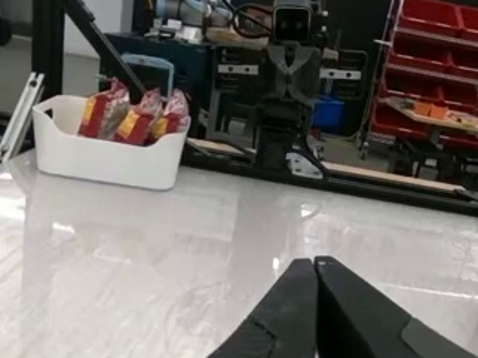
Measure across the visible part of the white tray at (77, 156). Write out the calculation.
Physical size ~ 18.4 cm
Edges: (34, 130), (180, 153)
Size in pixels = sqrt((180 - 34)**2 + (153 - 130)**2) = 148 px
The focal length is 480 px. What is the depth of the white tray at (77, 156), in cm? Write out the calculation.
Depth = focal length * physical size / size in pixels = 480 * 18.4 / 148 = 59.7 cm
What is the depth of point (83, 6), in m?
0.69
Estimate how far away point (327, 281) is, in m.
0.09
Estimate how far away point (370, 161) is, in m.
3.61
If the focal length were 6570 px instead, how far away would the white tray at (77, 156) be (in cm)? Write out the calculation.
Depth = focal length * physical size / size in pixels = 6570 * 18.4 / 148 = 816.8 cm
